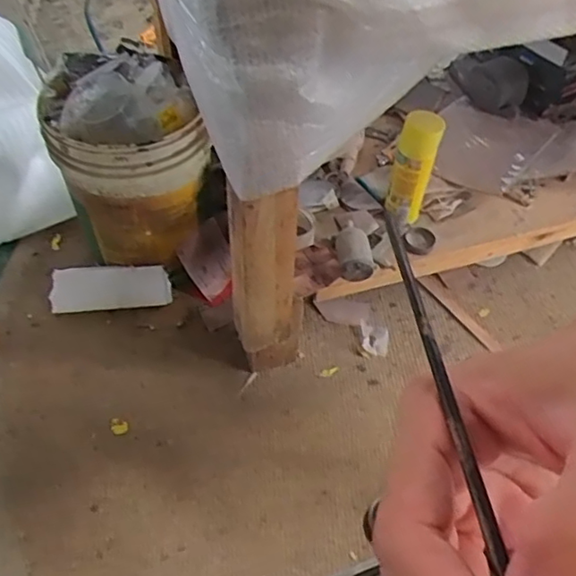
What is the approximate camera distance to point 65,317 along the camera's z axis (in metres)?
1.181

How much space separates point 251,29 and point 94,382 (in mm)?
739

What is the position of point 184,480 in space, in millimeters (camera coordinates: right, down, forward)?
(-170, 317, 988)

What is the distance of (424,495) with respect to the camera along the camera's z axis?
0.513 ft

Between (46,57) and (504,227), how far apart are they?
153.2 centimetres

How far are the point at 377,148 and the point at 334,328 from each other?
0.405 meters

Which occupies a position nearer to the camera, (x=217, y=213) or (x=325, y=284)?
(x=325, y=284)

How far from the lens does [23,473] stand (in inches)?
39.38

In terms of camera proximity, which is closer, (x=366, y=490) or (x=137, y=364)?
(x=366, y=490)

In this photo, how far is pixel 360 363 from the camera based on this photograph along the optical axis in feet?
3.821

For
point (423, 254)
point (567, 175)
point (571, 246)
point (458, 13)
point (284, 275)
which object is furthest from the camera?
point (571, 246)

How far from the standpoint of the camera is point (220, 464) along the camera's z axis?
1.014 metres

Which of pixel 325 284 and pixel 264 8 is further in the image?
pixel 325 284

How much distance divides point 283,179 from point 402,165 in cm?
32.7

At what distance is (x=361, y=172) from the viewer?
1206 mm

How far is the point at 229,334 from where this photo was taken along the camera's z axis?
1.199 meters

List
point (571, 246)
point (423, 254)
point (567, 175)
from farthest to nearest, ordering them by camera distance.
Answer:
point (571, 246) > point (567, 175) > point (423, 254)

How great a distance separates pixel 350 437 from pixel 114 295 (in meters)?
0.534

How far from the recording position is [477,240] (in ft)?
3.601

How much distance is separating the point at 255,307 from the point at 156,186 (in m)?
0.297

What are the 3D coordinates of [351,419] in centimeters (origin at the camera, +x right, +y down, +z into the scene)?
(11.5, 24.0, 109.1)

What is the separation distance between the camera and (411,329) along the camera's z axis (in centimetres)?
122.9

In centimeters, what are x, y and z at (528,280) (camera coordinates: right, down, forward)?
(53.6, -1.7, 134.1)
